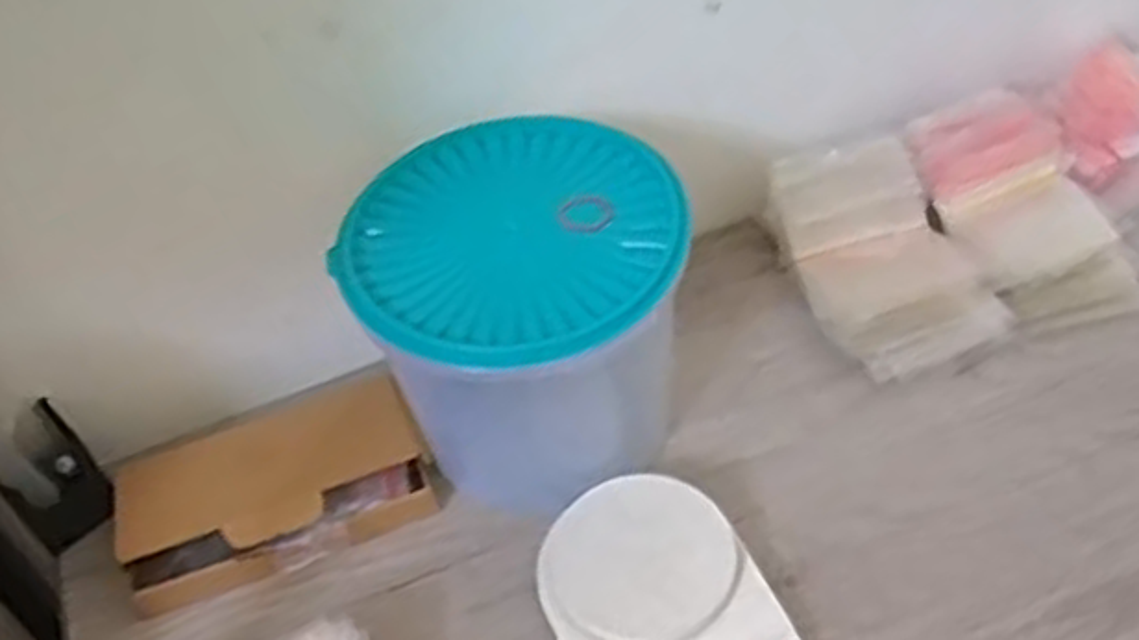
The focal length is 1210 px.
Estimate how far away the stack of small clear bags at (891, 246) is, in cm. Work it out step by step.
Endpoints: (807, 153), (940, 361)
Actual size ≈ 18.1 cm
Apparent size = sqrt((940 - 807)^2 + (361 - 153)^2) = 247 px
Distance from the camera = focal length * actual size / apparent size = 1210 * 18.1 / 247 = 88.7 cm
